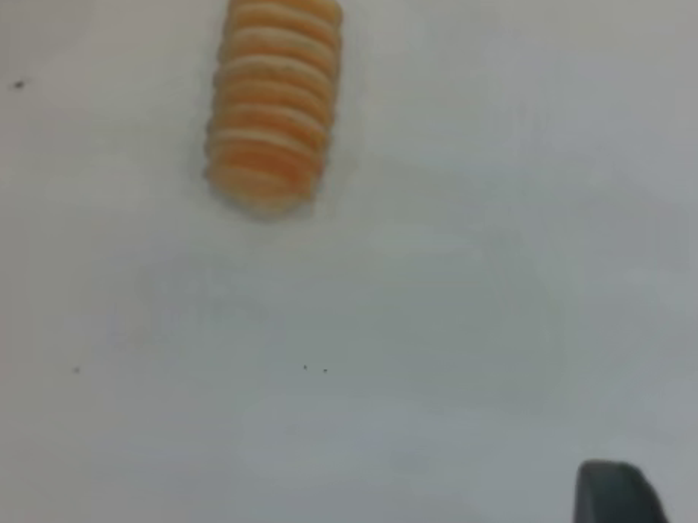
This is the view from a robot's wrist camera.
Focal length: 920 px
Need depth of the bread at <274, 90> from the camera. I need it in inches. That's 18.6 in.
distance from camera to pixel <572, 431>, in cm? The depth is 43.4 cm.
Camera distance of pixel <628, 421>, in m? Its depth is about 0.438 m.
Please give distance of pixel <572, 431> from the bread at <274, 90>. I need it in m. About 0.223 m apart.
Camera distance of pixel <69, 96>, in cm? That's 51.7 cm.
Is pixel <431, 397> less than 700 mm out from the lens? yes
